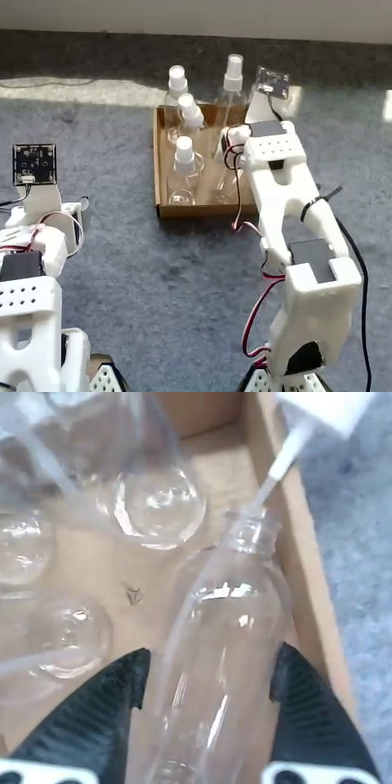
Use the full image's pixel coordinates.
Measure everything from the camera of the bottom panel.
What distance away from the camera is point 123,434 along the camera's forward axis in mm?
138

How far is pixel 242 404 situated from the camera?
126 millimetres

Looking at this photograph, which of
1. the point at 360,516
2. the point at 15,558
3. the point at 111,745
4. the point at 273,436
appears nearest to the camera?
the point at 111,745

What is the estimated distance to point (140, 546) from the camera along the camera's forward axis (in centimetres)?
15.5

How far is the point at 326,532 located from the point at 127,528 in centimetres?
8.0

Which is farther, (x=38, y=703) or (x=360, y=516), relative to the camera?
(x=38, y=703)

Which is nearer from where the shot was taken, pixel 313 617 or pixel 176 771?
pixel 313 617

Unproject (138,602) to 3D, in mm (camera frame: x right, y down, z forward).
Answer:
(-25, 6, 157)

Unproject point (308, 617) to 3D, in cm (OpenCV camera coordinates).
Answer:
(3.5, 0.9, 11.5)

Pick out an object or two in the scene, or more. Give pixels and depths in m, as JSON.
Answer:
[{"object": "bottle", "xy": [157, 502], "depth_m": 0.152}]

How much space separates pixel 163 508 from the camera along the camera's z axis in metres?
0.152

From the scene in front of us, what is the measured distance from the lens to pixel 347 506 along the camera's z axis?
0.141 meters

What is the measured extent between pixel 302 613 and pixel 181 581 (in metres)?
0.052

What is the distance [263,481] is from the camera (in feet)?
0.433

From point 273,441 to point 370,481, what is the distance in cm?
5.5

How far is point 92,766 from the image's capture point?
7.7 centimetres

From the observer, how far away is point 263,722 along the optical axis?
147 mm

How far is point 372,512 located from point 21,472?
137 mm
